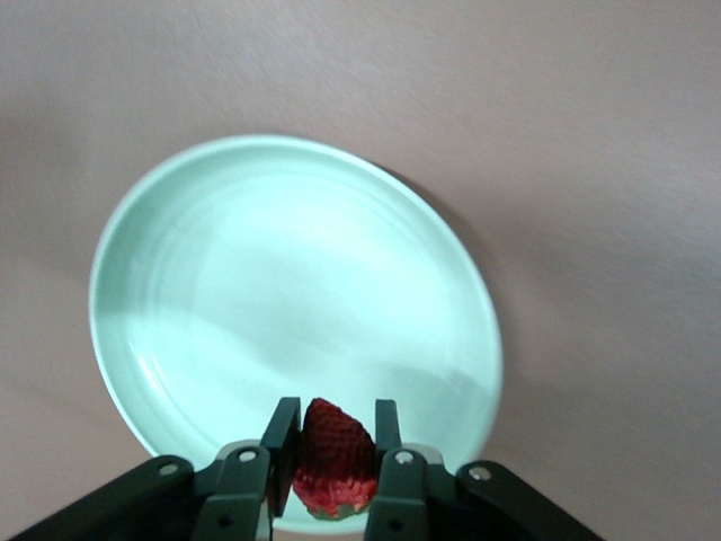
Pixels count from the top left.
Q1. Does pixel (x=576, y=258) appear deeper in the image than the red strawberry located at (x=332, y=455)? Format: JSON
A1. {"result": true}

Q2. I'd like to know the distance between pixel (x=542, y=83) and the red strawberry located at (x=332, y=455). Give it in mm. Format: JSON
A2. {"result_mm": 162}

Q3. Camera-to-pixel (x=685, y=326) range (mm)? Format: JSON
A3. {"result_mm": 189}

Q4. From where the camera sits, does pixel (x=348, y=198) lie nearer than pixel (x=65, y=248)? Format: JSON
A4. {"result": true}

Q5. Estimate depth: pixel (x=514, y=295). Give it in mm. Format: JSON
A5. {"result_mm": 199}

